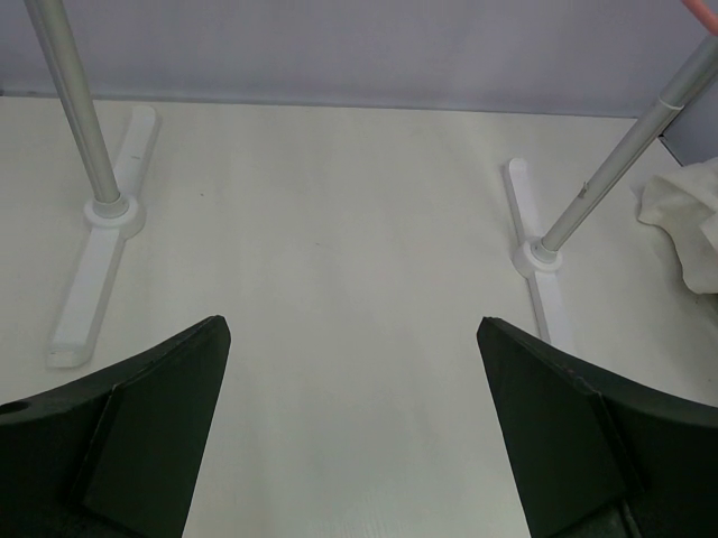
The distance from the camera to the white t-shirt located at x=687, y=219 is 63.5 cm.
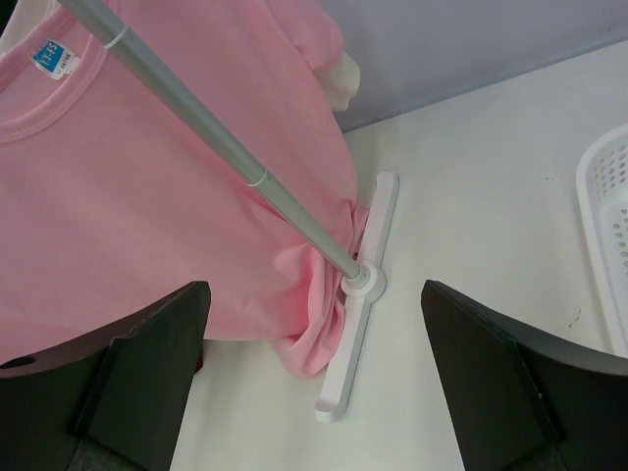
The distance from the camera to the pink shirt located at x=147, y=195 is 34.0 cm.
